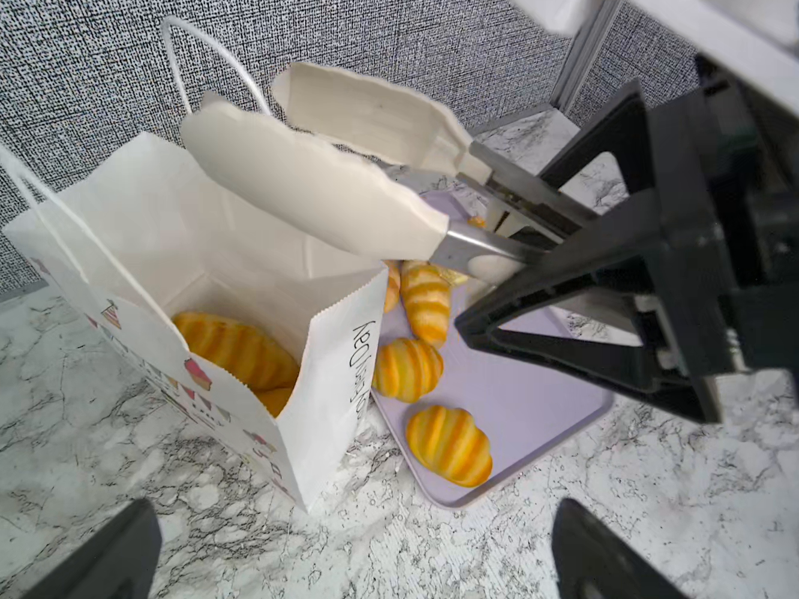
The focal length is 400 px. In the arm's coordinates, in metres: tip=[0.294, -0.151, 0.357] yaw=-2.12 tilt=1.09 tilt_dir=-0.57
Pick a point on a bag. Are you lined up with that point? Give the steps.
Bag: at (319, 398)
Going straight down, the gripper lands at: (331, 582)
Error right in the picture: about -0.012 m
Error up in the picture: about 0.088 m
Picture right, in the arm's axes = (cos(yaw), sin(yaw)) = (cos(-2.12), sin(-2.12)) = (-0.522, -0.853)
Picture up, in the arm's axes = (-sin(yaw), cos(yaw)) = (0.853, -0.522)
Move = error right * picture right + error up * picture up = -0.012 * (-0.522, -0.853) + 0.088 * (0.853, -0.522) = (0.081, -0.036) m
New position = tip + move = (0.294, -0.151) + (0.081, -0.036) = (0.375, -0.187) m
Length of the move = sqrt(0.081^2 + (-0.036)^2) = 0.089 m
Lined up (within 0.02 m)? 0.089 >= 0.02, so no
